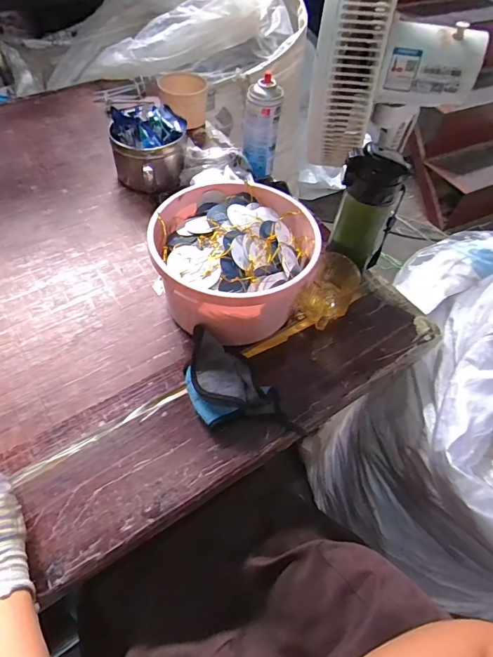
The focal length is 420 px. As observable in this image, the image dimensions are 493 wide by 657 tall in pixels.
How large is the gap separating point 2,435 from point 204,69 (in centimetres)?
107.0

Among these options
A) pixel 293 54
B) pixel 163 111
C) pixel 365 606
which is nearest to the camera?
pixel 365 606

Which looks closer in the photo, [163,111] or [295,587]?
[295,587]

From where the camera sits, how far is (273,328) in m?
0.591

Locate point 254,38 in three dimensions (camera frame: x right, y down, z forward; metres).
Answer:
(0.021, -0.769, 1.107)

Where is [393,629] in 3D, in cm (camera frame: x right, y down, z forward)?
(16.0, 32.8, 45.4)

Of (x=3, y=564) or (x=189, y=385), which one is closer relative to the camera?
(x=3, y=564)

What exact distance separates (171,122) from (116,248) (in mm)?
259

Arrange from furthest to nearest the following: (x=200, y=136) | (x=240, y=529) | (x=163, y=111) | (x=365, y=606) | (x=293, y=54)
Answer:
(x=293, y=54), (x=200, y=136), (x=163, y=111), (x=240, y=529), (x=365, y=606)

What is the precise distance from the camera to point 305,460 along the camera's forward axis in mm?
1221

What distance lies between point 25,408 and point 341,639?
1.522 ft

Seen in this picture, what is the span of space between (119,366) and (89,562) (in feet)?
0.776

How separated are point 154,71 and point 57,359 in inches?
31.99

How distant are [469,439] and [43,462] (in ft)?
1.708

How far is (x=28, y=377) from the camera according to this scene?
0.553m

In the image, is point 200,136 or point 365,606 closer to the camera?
point 365,606

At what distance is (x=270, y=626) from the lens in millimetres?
512

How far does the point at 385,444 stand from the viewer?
740 mm

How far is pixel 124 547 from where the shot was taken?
17.67 inches

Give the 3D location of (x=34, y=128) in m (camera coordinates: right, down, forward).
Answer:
(-0.456, -0.431, 0.897)

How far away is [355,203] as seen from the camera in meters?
0.546

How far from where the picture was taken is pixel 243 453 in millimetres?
517

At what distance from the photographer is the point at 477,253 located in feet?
3.917
